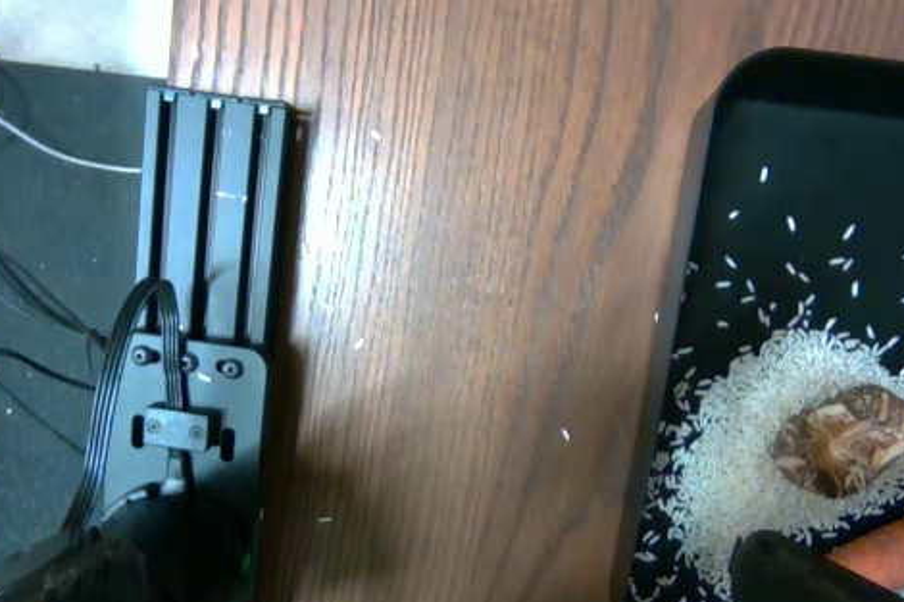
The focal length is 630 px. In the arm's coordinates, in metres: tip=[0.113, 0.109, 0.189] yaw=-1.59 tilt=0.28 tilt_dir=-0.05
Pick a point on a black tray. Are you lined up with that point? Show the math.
Black tray: pixel (903, 147)
Where the gripper would land: (435, 343)
Error right in the image ≈ 0.205 m
Error up in the image ≈ 0.092 m
Image right, in the arm's axes = (cos(yaw), sin(yaw)) = (cos(-1.59), sin(-1.59)) = (-0.019, -1.000)
Image up, in the arm's axes = (-sin(yaw), cos(yaw)) = (1.000, -0.019)
Move = error right × image right + error up × image up = 0.205 × (-0.019, -1.000) + 0.092 × (1.000, -0.019) = (0.088, -0.207) m
Goal = tip + move = (0.113, 0.109) + (0.088, -0.207) = (0.201, -0.098) m
Length of the move = √(0.088² + (-0.207)²) = 0.225 m
Lined up (within 0.02 m)? 0.225 ≥ 0.02, so no
